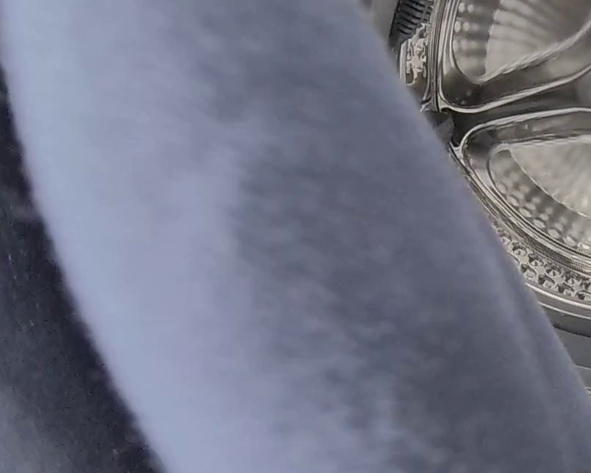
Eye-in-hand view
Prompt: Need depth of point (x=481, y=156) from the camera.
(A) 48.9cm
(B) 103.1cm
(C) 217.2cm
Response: A

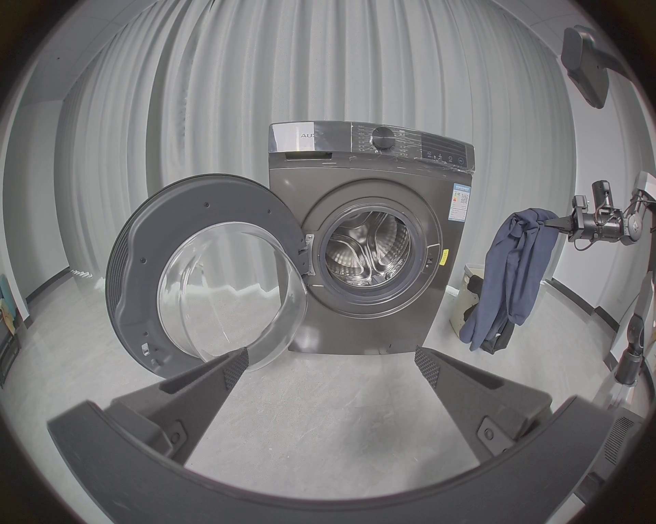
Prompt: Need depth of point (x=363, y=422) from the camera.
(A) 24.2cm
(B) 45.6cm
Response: B

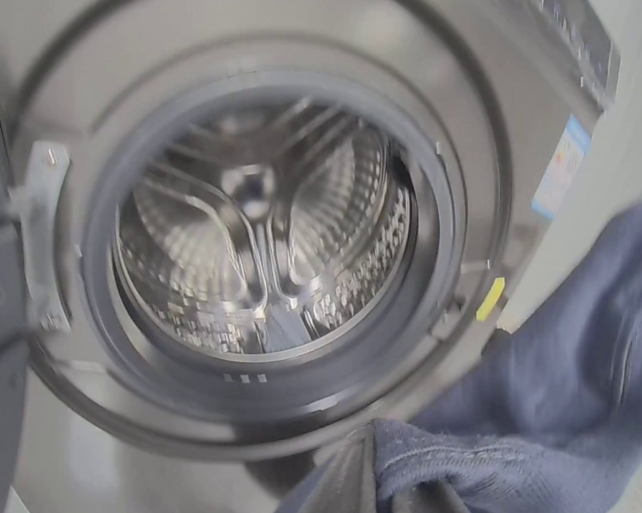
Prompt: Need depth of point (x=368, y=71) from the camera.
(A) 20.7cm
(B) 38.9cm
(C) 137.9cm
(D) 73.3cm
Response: A

